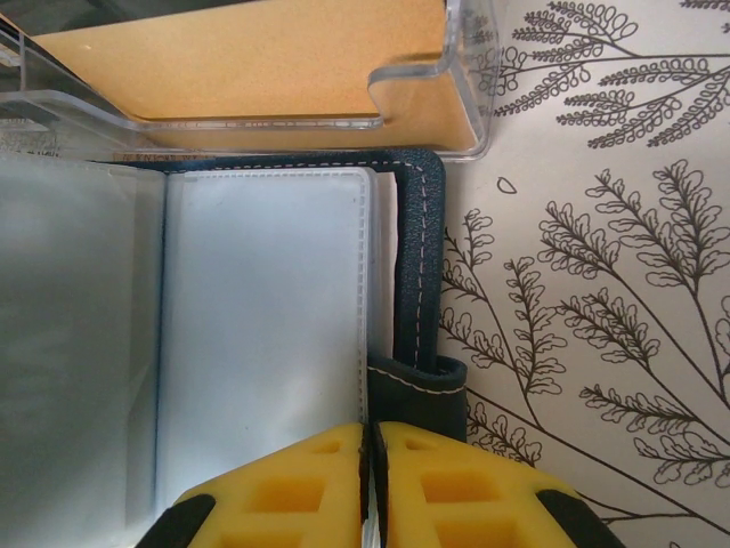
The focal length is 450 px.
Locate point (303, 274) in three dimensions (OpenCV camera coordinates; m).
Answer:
(-0.013, 0.000, 0.092)

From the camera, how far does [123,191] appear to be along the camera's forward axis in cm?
10.6

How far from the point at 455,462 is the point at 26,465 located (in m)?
0.094

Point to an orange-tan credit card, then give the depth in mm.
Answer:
[251, 63], 79 mm

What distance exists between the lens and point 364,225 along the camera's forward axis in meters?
0.085

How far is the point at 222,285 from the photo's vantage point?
10.1cm

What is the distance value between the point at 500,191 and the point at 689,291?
0.037m

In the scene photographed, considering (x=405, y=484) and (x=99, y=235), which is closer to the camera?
(x=405, y=484)

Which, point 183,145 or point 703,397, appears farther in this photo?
point 183,145

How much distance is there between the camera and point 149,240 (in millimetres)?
109

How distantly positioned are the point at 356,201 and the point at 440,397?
0.131 ft

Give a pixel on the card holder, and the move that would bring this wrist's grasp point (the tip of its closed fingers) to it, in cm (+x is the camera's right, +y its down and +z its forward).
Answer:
[262, 343], offset (-2.4, -2.1, 0.3)

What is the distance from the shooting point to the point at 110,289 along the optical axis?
0.348 feet

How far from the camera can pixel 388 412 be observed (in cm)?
8.6

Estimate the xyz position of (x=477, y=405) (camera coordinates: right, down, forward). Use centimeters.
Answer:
(2.2, 2.7, 9.0)

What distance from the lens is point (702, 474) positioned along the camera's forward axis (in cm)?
7.4

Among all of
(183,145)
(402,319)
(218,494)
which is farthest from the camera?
(183,145)

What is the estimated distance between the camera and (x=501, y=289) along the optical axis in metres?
0.087

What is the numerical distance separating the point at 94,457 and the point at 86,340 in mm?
29
